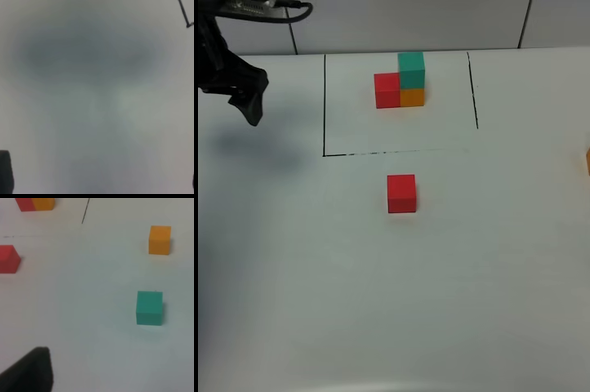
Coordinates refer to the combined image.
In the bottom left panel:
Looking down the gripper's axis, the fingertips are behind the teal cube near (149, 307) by 249 millimeters.
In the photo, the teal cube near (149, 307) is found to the right of the gripper.
